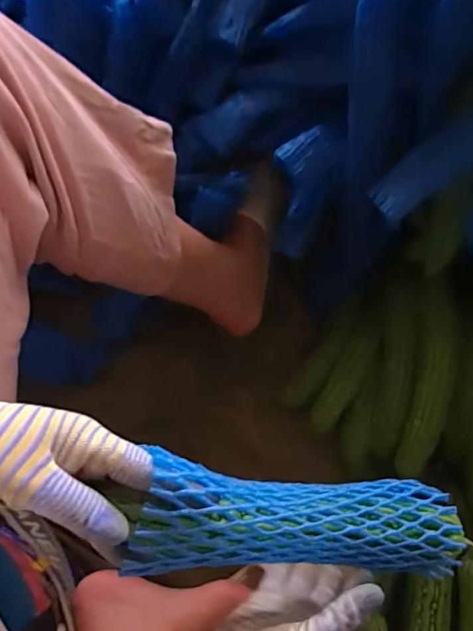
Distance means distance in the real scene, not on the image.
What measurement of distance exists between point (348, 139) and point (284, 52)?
0.124m

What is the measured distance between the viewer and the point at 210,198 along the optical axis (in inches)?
23.80

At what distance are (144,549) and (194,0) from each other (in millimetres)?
583

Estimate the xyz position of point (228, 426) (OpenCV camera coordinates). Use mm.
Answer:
(-10, 144, 638)

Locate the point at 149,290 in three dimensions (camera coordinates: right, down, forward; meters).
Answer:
(-0.083, -0.019, 0.537)

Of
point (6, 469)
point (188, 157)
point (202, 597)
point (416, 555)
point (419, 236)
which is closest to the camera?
point (6, 469)

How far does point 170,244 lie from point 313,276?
0.649 feet

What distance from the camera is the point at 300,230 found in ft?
2.032

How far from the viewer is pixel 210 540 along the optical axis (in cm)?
29.4

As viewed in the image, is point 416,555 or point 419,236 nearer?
point 416,555

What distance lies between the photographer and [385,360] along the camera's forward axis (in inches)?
23.97

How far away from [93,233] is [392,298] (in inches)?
13.45

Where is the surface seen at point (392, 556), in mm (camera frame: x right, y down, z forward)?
(111, 172, 327)

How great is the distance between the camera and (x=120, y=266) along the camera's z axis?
19.03 inches

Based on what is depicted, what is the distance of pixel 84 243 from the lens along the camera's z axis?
449mm

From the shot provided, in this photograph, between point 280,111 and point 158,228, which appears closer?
point 158,228

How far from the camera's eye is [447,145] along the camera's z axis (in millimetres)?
536

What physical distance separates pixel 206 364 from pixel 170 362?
4.6 centimetres

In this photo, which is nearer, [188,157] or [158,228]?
[158,228]

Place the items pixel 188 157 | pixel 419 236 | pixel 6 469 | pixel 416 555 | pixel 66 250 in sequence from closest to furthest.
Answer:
pixel 6 469, pixel 416 555, pixel 66 250, pixel 419 236, pixel 188 157

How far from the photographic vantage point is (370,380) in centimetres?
61.2

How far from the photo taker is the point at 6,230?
39.7 cm

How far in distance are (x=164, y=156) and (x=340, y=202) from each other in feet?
0.652
